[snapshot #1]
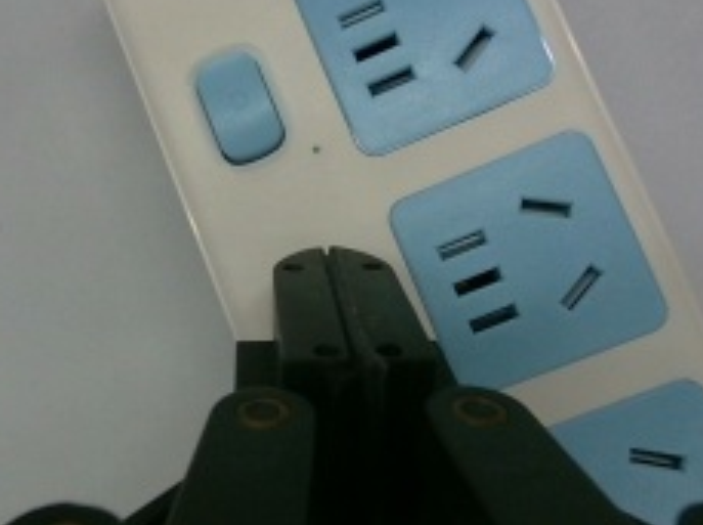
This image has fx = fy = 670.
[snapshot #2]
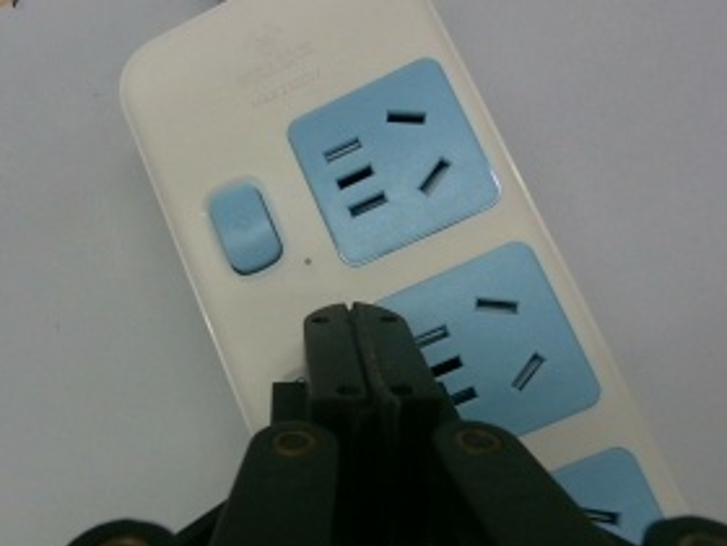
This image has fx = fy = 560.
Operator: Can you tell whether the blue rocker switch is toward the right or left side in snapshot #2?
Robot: left
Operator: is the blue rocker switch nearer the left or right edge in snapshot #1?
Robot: left
